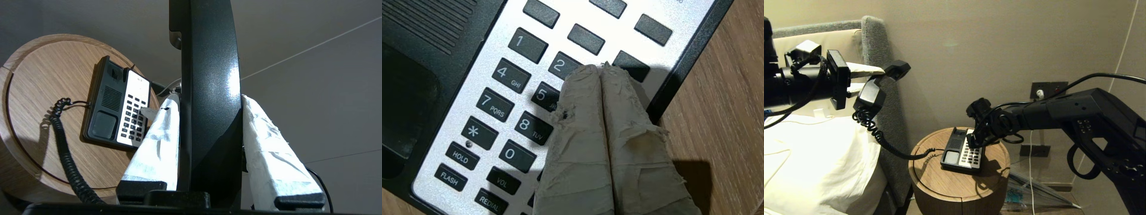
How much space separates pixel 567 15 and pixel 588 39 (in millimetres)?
14

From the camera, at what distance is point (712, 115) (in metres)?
0.182

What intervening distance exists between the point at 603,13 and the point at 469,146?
0.084m

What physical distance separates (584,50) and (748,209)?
0.436 feet

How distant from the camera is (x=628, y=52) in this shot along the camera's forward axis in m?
0.133

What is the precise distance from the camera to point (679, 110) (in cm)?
18.3

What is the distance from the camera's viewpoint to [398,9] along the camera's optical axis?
13.5 centimetres

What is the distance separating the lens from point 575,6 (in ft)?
0.429

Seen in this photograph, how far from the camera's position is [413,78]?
14.6 centimetres

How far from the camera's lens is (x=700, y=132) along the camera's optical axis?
0.183 m

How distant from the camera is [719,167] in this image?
183 millimetres

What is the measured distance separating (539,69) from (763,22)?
0.433 ft

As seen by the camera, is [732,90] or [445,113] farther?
[732,90]

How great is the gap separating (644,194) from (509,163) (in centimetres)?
8.4

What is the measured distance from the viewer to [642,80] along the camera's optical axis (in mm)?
134

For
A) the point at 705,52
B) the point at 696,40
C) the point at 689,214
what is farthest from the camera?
the point at 705,52

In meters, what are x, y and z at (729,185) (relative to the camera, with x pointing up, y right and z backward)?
(-0.044, 0.089, -0.182)

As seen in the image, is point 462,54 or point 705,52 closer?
point 462,54

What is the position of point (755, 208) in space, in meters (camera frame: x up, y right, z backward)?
(-0.057, 0.102, -0.181)

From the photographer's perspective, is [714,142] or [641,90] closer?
[641,90]

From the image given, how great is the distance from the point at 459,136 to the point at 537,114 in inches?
1.47

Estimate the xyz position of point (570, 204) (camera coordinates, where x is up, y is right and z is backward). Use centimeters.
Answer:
(-2.2, -0.1, -7.3)

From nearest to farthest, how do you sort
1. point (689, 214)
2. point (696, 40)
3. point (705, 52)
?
point (689, 214) < point (696, 40) < point (705, 52)
